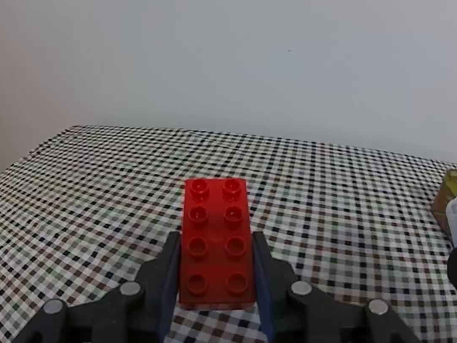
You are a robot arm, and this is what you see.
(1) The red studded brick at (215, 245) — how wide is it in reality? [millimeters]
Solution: 32 millimeters.
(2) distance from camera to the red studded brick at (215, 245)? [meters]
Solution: 0.112 meters.
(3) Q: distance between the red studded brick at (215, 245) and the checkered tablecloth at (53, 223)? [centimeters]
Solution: 27.7 centimeters.
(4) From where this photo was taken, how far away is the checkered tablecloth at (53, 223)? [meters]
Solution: 0.288 meters.
